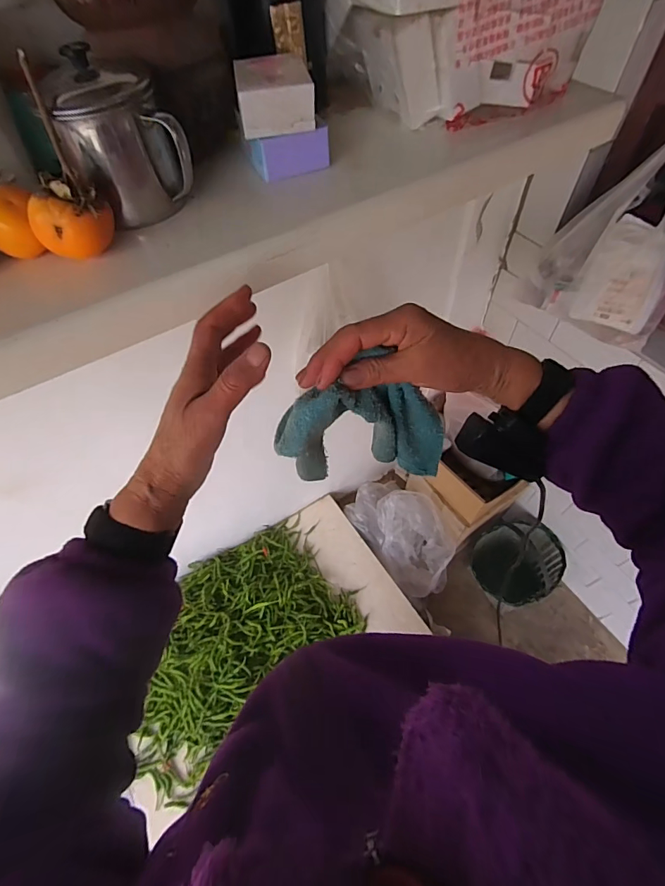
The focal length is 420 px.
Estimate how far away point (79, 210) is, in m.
0.287
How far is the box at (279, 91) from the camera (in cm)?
39.4
